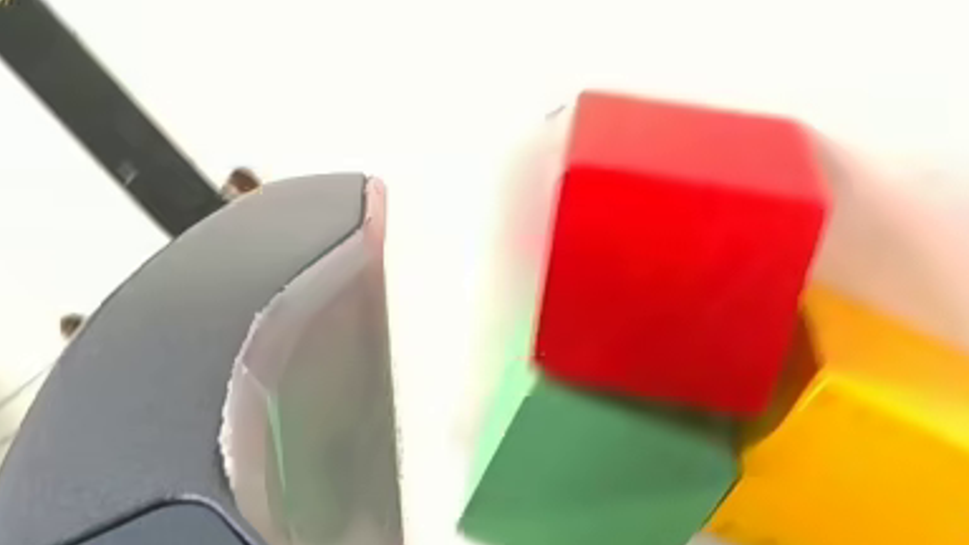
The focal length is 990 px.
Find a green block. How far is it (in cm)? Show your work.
Location: (599, 478)
Edge pixels: (491, 459), (712, 511)
Size in pixels = sqrt((712 - 491)^2 + (511 - 459)^2) = 227 px
Real size: about 4.1 cm
Distance = focal length * real size / size in pixels = 990 * 4.1 / 227 = 17.9 cm
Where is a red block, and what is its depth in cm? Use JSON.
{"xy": [680, 248], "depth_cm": 15.4}
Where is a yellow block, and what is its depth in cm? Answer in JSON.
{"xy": [876, 452], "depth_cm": 16.6}
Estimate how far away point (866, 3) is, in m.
0.17
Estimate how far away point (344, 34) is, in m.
0.19
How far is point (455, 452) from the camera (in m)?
0.23
